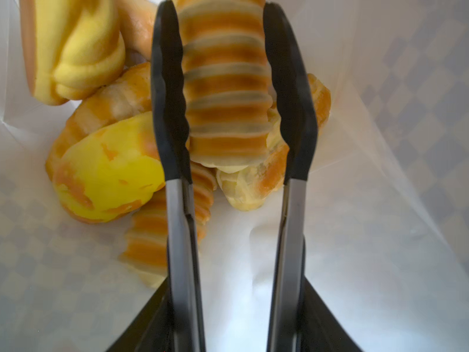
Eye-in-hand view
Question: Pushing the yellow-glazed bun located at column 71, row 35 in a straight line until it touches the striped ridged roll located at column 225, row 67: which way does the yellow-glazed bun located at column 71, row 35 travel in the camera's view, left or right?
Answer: Right.

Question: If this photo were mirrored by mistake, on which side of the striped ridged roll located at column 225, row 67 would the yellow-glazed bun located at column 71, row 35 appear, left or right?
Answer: Right.

